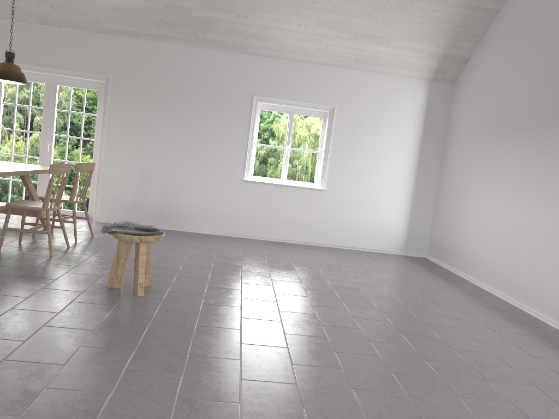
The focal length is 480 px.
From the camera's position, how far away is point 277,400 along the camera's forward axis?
241cm

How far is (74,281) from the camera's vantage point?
3973mm

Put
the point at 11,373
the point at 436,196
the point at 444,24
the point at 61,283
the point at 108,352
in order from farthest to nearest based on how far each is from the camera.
the point at 436,196, the point at 444,24, the point at 61,283, the point at 108,352, the point at 11,373

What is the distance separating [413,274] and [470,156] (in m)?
1.79

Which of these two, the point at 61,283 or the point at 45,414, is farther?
the point at 61,283

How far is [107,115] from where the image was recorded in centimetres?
685

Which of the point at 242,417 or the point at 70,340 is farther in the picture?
the point at 70,340

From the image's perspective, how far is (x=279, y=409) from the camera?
2.31 meters

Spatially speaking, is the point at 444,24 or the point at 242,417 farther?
the point at 444,24

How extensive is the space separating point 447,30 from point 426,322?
4143 millimetres

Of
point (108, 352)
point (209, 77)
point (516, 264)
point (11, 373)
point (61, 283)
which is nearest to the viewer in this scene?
point (11, 373)

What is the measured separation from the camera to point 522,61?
542 cm

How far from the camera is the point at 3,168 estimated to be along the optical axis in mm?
5095

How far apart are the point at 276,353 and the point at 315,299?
1.38m

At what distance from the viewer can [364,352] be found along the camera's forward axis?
3.19 m

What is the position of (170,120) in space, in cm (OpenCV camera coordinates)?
(-156, -127, 693)

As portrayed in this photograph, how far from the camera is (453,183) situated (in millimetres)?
6818

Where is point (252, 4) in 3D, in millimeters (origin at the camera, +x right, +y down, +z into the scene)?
(-345, -2621, 6173)

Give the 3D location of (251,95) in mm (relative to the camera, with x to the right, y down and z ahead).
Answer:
(-397, -1641, 6979)

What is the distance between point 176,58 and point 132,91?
776mm

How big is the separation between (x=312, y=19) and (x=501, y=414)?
17.2 ft

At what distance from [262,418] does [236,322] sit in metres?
1.27

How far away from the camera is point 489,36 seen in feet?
20.5
